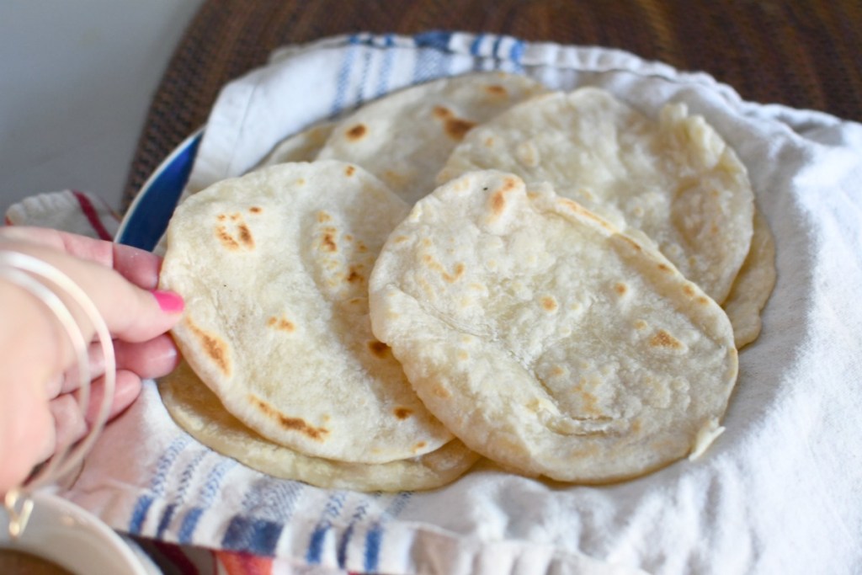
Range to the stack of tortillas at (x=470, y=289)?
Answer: Approx. 49.4 centimeters
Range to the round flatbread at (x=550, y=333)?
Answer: Approx. 48.9 centimeters
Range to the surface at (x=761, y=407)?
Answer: Approx. 46.5 centimeters
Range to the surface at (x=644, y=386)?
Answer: Approx. 47.1 centimeters
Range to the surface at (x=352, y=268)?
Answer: Approx. 50.9 centimeters
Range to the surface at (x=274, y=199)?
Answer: Approx. 52.4 centimeters
